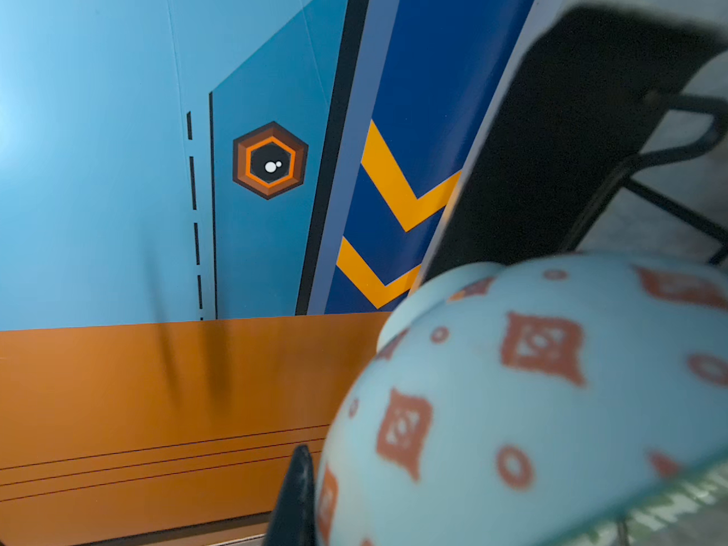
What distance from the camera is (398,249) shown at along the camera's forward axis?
29.7 cm

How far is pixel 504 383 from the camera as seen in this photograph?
0.06 m

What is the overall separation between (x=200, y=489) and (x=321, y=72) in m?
0.53

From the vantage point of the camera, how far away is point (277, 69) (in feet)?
0.60

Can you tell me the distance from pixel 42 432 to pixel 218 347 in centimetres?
19.3

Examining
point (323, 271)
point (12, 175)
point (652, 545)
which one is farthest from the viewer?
point (323, 271)

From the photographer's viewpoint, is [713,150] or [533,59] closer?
[533,59]

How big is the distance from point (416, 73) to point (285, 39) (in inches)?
2.92

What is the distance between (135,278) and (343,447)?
9.31 inches

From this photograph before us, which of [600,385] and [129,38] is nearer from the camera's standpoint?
[600,385]

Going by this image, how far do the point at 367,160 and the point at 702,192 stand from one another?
0.16 m

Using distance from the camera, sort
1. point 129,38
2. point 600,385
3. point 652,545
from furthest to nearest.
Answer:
point 129,38
point 652,545
point 600,385

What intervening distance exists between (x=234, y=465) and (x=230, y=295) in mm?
304

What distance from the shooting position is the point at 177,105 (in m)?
0.18

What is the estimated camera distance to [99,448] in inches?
14.74

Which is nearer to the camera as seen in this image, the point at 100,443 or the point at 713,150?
the point at 713,150

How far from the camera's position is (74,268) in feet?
0.74

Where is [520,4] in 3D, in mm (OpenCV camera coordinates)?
(79, -130, 194)

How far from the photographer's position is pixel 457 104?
225 millimetres

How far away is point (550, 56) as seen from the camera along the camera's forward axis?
8.3 cm

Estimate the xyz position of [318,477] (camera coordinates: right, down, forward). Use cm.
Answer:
(-1.0, 3.8, 7.6)

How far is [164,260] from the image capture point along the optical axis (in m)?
0.24

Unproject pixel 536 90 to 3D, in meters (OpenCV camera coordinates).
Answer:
(0.040, -0.040, 0.090)
